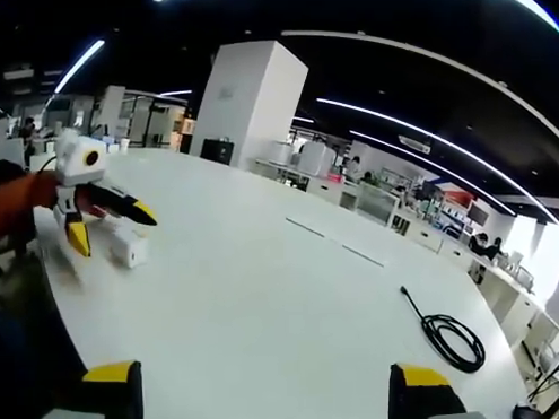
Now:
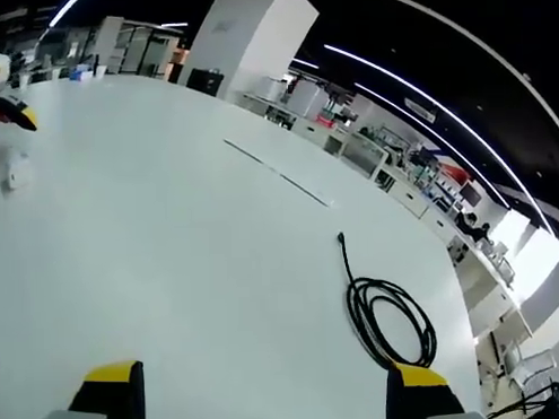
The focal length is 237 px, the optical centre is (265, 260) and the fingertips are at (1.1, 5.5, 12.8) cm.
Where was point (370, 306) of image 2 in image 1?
[439, 334]
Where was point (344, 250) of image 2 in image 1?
[410, 299]
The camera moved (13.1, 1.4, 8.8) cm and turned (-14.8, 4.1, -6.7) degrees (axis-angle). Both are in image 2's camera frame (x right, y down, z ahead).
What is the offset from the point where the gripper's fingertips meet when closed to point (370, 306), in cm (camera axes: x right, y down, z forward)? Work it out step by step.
Match in image 1: (439, 334)
Lens distortion: too large to triangulate
Depth by eye ≈ 26.2 cm
Right of the camera ≈ 12.7 cm
Down from the camera ≈ 5.6 cm
Offset = (right, down, depth) - fingertips = (12.7, 5.6, 26.2) - (1.1, 5.5, 12.8) = (11.6, 0.1, 13.4) cm
Would closing now pinch that exact spot? no
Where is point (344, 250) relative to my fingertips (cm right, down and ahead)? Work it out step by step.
Match in image 1: (410, 299)
Lens distortion: too large to triangulate
Depth by eye ≈ 32.8 cm
Right of the camera ≈ 11.5 cm
Down from the camera ≈ -1.5 cm
Offset = (right, down, depth) - fingertips = (11.5, -1.5, 32.8) - (1.1, 5.5, 12.8) = (10.4, -7.0, 20.0) cm
Would closing now pinch that exact spot? no
